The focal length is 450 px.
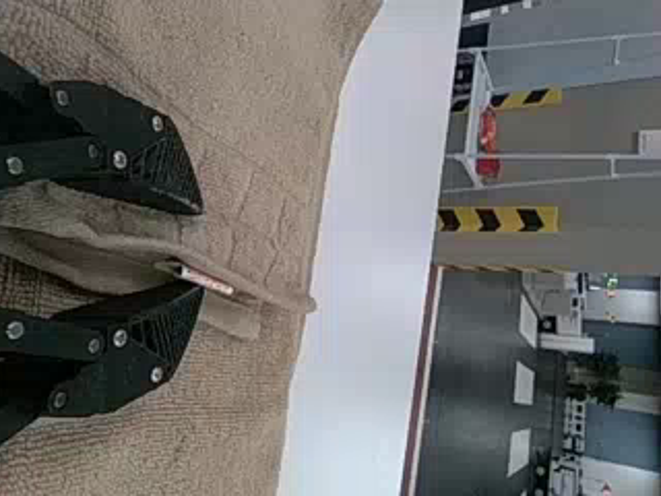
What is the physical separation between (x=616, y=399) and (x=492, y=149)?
12610 millimetres

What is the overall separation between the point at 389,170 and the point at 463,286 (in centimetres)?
349.9

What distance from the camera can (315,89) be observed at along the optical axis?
26.5 centimetres

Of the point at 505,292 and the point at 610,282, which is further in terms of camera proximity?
the point at 610,282

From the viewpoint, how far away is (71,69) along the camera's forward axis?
0.518 feet

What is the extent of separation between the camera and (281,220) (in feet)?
0.806

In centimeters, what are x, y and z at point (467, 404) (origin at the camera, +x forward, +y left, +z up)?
(391.5, -122.1, -138.5)

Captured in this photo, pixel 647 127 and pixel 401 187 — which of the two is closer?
pixel 401 187

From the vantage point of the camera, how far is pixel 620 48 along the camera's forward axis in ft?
6.156

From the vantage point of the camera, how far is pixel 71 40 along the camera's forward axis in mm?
157

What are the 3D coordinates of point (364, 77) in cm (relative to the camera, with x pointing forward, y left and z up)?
(35.1, -2.7, 13.4)

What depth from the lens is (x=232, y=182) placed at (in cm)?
21.7

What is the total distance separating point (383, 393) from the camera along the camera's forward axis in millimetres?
394

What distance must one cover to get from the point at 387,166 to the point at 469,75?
223.9cm

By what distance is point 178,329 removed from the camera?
0.168 m

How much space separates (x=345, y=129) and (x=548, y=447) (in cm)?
1065.3

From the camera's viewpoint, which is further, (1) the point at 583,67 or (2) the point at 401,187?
(1) the point at 583,67

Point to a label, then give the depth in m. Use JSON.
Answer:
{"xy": [209, 280], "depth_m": 0.196}
